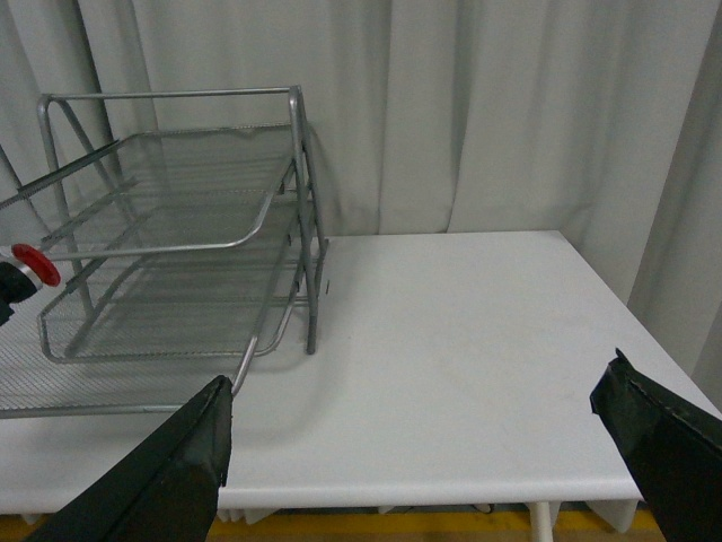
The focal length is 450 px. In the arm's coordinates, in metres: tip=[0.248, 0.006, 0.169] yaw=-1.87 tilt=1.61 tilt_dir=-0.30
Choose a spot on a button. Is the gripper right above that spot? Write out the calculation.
Button: at (37, 265)
Spot straight below the gripper: below the image
Gap right in the image ≈ -0.252 m
Gap up in the image ≈ 0.217 m
Image right, in the arm's axes = (cos(yaw), sin(yaw)) = (cos(-1.87), sin(-1.87)) = (-0.295, -0.956)
Image up, in the arm's axes = (-sin(yaw), cos(yaw)) = (0.956, -0.295)
Move = gap right × image right + gap up × image up = -0.252 × (-0.295, -0.956) + 0.217 × (0.956, -0.295) = (0.282, 0.177) m
Target = tip + move = (0.248, 0.006) + (0.282, 0.177) = (0.530, 0.183) m
Distance to move = √(0.282² + 0.177²) = 0.333 m
Lined up (within 0.02 m)? 0.333 ≥ 0.02, so no
